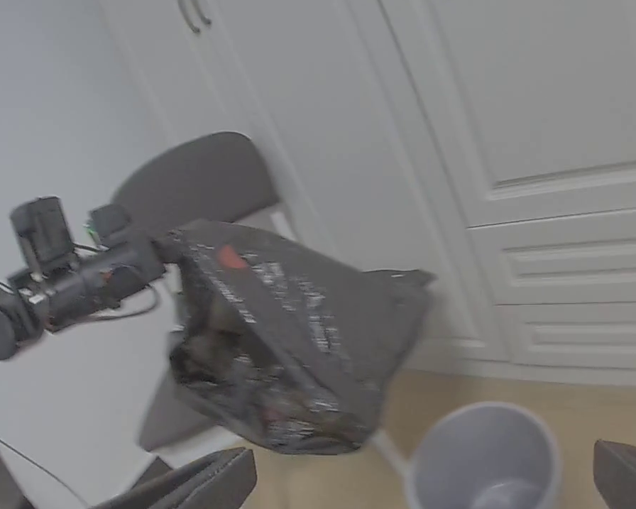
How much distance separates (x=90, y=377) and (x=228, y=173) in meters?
0.676

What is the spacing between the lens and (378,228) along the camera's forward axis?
29.51 inches

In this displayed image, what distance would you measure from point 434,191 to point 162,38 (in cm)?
75.4

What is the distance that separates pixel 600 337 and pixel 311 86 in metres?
0.724

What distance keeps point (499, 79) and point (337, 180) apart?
0.377 metres

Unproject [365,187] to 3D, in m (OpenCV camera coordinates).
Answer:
(0.089, -0.130, 0.708)

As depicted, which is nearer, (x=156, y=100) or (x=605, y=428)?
(x=605, y=428)

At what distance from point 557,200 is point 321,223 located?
51.0 centimetres

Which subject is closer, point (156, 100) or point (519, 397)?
point (519, 397)

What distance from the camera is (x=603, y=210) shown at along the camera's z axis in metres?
0.436

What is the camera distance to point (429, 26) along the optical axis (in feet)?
1.512

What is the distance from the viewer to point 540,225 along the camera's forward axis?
0.518m

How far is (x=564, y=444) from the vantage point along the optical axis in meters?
0.568

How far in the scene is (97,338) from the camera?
3.162ft

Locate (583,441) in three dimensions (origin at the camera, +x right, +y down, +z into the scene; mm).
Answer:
(505, 377, 544)

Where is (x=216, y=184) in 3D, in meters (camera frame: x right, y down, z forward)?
(-0.224, -0.151, 0.811)

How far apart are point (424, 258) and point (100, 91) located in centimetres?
98.5

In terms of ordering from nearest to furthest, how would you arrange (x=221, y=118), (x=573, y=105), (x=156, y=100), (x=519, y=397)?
(x=573, y=105), (x=519, y=397), (x=221, y=118), (x=156, y=100)

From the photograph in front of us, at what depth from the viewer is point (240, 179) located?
2.662 feet

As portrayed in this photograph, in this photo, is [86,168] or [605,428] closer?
[605,428]

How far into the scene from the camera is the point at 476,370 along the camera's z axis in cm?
82.8

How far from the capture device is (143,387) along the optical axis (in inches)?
40.63

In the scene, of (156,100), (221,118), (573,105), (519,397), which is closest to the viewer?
(573,105)
